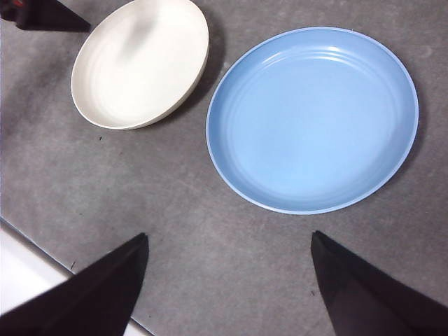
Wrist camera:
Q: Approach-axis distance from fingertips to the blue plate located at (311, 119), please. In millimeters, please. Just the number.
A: 217
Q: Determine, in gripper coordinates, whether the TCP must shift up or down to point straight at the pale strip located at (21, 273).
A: down
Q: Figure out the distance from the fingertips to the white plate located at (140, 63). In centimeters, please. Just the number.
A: 37.2
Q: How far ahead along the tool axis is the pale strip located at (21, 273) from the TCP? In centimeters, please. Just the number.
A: 20.4
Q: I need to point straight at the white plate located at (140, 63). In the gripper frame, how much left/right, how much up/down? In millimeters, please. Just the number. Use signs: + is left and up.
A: [+121, +48]
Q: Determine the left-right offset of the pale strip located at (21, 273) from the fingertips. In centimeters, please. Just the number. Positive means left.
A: +25.0
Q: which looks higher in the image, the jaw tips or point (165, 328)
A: the jaw tips
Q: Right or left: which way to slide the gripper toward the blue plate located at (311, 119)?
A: right
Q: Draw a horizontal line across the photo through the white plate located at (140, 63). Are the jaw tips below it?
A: yes
